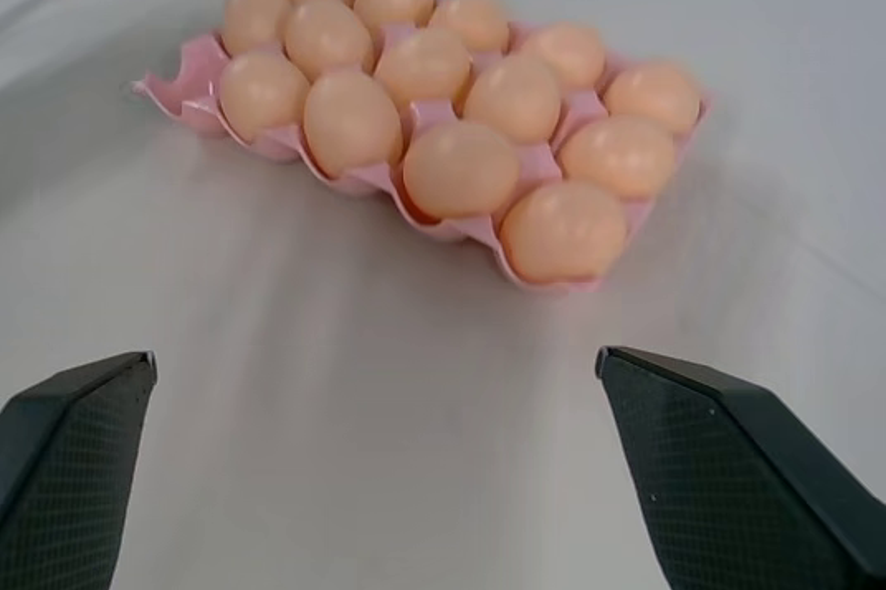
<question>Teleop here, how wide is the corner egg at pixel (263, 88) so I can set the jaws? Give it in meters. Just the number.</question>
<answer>0.036</answer>
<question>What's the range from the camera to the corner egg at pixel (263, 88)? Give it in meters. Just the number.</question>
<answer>0.267</answer>
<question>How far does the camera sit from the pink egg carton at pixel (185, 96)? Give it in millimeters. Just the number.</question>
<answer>304</answer>
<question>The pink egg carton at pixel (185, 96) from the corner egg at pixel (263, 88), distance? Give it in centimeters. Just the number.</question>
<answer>5.6</answer>
